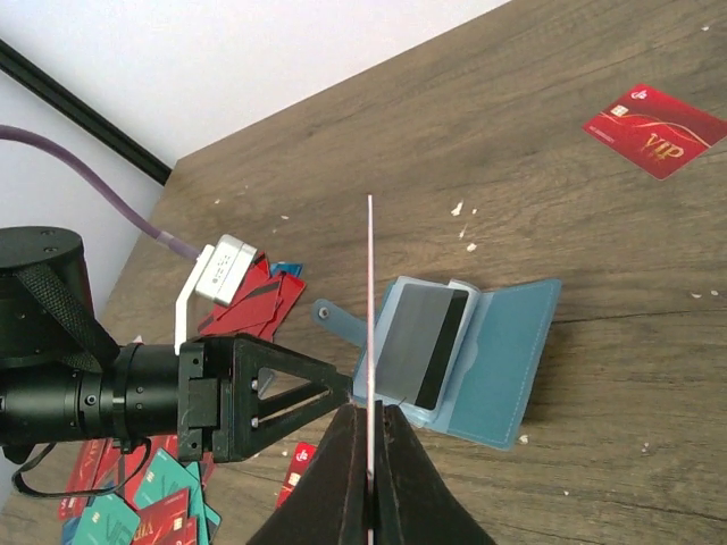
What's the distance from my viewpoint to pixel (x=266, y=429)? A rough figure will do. 254 mm
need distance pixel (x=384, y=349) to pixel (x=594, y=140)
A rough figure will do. 229 mm
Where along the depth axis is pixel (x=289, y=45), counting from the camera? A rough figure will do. 606 mm
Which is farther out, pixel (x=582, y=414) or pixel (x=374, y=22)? pixel (x=374, y=22)
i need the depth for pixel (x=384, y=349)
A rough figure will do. 325 mm
